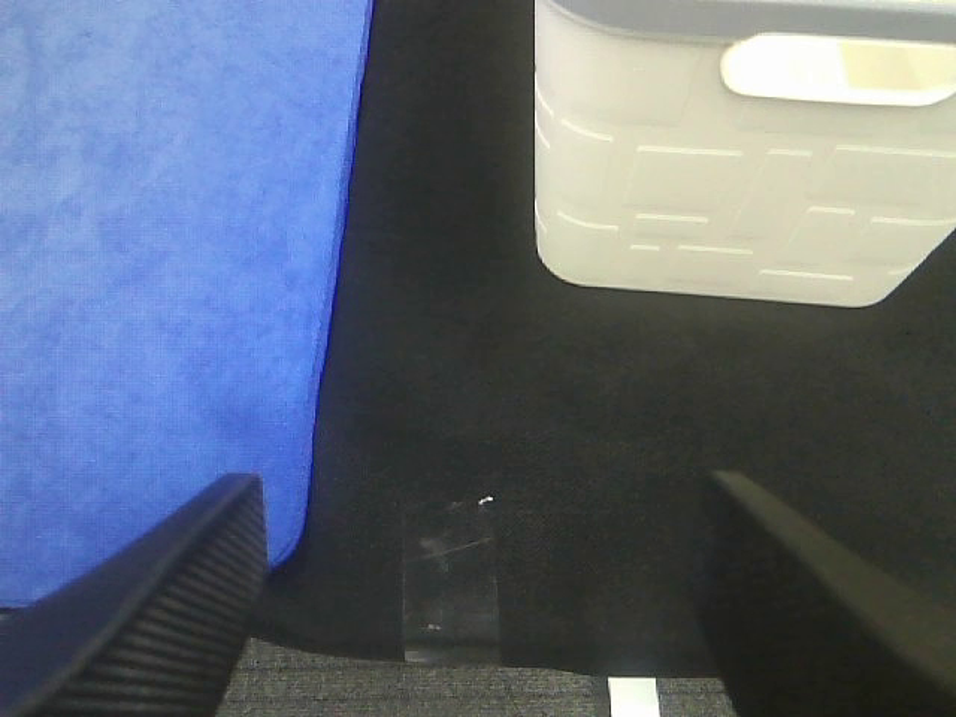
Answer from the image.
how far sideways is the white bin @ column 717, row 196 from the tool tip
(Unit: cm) Right: 12.4 cm.
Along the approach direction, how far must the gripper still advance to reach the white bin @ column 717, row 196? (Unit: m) 0.268 m.
